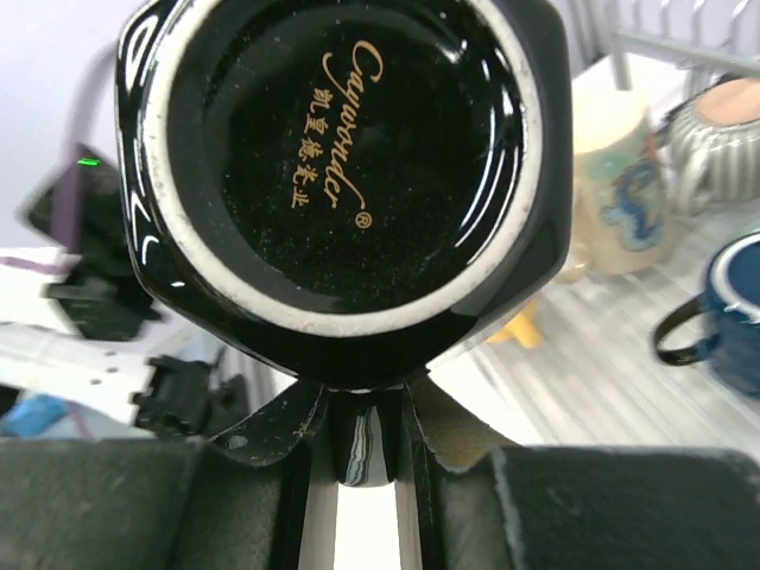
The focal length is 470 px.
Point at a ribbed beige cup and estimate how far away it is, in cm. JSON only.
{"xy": [719, 132], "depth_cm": 37.4}
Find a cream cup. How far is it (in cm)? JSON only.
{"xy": [618, 191], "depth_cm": 36.3}
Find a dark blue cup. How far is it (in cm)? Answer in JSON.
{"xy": [736, 314], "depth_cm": 27.6}
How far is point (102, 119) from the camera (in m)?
0.609
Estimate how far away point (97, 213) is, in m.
0.302
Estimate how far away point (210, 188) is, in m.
0.086
